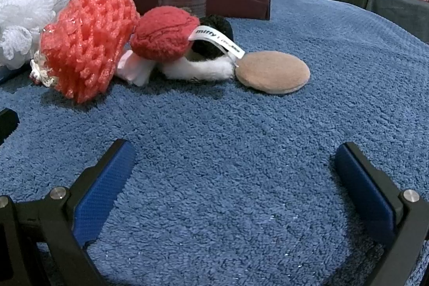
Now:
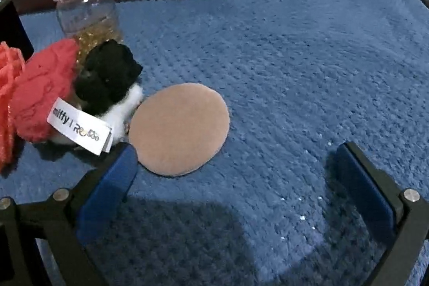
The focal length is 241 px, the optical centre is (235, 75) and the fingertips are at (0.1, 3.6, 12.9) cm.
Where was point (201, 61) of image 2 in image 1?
[268, 47]
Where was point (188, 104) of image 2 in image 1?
[280, 57]
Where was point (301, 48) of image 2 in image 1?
[331, 45]
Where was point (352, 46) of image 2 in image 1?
[363, 46]
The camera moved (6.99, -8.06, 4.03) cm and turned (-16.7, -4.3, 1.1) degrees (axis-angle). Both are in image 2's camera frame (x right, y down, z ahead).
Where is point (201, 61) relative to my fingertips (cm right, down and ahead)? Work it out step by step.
Match in image 1: (268, 47)
Lens distortion: small
With the camera's turn undone = (268, 47) rotated by (16.7, 4.3, -1.1) degrees = (289, -31)
Parallax in y = -31 - 61 = -92 px
Pixels from centre = -31 - 75 = -106 px
Depth = (focal length * move down - pixels from centre * move ahead) / parallax = (241 * (-8.06) - (-106) * 4.03) / (-92) = (-1942.46 - (-427.18)) / (-92) = -1515.28 / (-92) = 16.5 cm
Right of the camera = (x - centre x) * depth / focal length = (201 - 235) * 16.5 / 241 = -2.3 cm
Down from the camera = (y - centre y) * depth / focal length = (61 - 75) * 16.5 / 241 = -1.0 cm
From the fingertips = (right, down, depth) - fingertips = (-2.3, -1.0, 16.5) - (0.1, 3.6, 12.9) = (-2.4, -4.6, 3.6) cm
Is that point where the fingertips would close? no
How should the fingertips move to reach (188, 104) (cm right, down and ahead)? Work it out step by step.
Match in image 1: (280, 57)
Lens distortion: small
With the camera's turn undone = (280, 57) rotated by (16.7, 4.3, -1.1) degrees = (302, -20)
Parallax in y = -20 - 104 = -124 px
Pixels from centre = -20 - 75 = -95 px
Depth = (focal length * move down - pixels from centre * move ahead) / parallax = (241 * (-8.06) - (-95) * 4.03) / (-124) = (-1942.46 - (-382.85)) / (-124) = -1559.61 / (-124) = 12.6 cm
Right of the camera = (x - centre x) * depth / focal length = (188 - 235) * 12.6 / 241 = -2.5 cm
Down from the camera = (y - centre y) * depth / focal length = (104 - 75) * 12.6 / 241 = 1.5 cm
From the fingertips = (right, down, depth) - fingertips = (-2.5, 1.5, 12.6) - (0.1, 3.6, 12.9) = (-2.6, -2.1, -0.3) cm
Is that point where the fingertips would close? no
